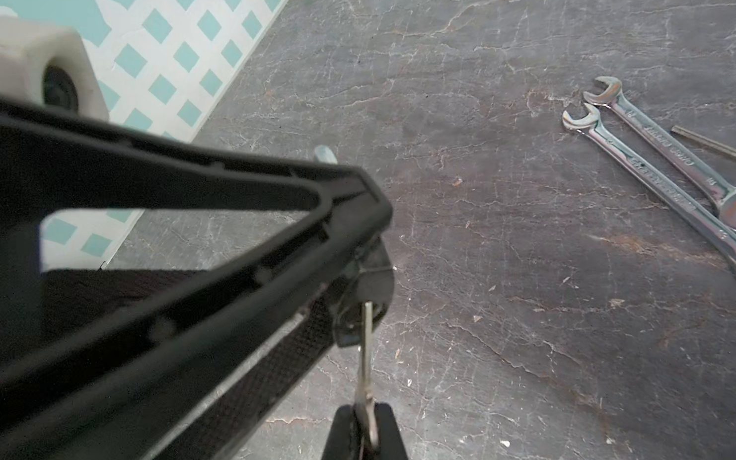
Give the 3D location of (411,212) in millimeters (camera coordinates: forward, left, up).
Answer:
(304, -40, 14)

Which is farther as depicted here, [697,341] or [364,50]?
[364,50]

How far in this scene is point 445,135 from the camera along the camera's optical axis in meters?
0.321

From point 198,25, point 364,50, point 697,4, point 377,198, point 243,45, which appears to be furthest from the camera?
point 243,45

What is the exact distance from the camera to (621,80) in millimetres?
276

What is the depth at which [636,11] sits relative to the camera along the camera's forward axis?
0.965ft

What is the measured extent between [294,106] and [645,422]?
0.428 metres

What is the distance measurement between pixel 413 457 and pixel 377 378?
0.181ft

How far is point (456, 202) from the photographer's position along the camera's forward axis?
0.955 feet

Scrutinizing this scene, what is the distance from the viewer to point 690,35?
0.880ft

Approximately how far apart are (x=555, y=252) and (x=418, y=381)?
0.443 ft

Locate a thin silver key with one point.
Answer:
(365,361)

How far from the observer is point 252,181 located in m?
0.065

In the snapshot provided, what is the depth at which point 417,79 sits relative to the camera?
0.362 m

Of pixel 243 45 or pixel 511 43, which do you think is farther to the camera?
pixel 243 45

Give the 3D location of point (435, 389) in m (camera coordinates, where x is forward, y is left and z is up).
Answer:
(0.240, -0.049, -0.109)

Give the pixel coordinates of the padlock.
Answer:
[364, 284]

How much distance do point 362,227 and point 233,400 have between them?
0.048 meters

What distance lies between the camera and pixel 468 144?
0.308 meters
